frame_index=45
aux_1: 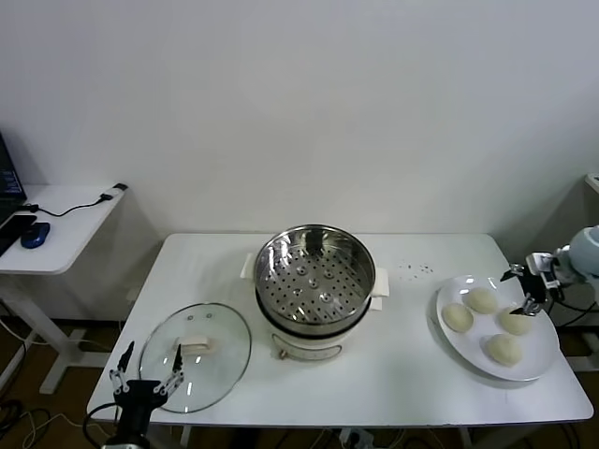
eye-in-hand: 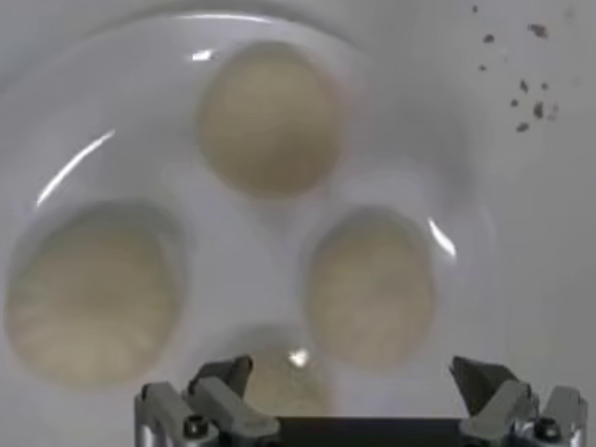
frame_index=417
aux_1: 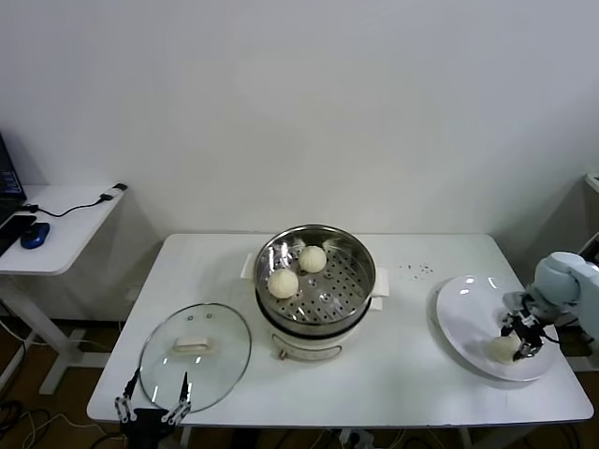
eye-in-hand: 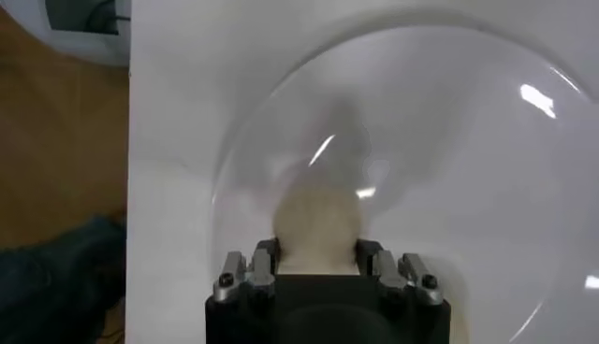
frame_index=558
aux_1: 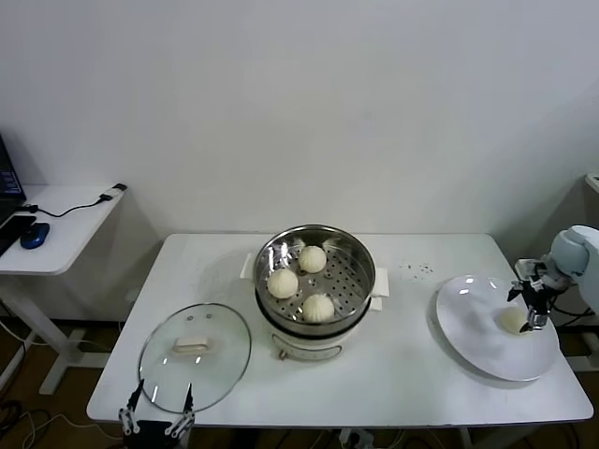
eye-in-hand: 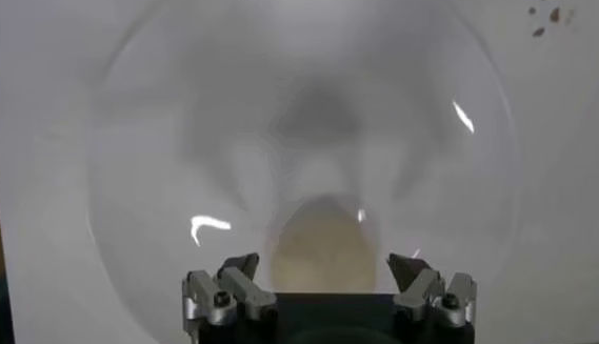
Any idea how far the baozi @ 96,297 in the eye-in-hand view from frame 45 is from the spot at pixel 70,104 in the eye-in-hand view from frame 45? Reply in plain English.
They're about 0.101 meters apart.

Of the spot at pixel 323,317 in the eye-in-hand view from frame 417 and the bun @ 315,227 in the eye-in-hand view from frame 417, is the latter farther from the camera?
yes

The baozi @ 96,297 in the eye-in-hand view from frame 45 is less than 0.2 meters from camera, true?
no

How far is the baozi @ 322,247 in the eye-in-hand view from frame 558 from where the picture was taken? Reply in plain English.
It's 0.277 meters away.

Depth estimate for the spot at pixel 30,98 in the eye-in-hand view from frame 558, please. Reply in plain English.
The depth is 0.260 meters.

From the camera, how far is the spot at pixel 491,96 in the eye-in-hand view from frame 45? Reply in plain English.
About 0.345 meters from the camera.

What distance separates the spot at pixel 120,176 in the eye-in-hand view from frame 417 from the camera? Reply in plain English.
0.995 meters from the camera.

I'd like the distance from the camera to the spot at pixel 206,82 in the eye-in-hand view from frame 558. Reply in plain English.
The camera is 0.255 meters from the spot at pixel 206,82 in the eye-in-hand view from frame 558.

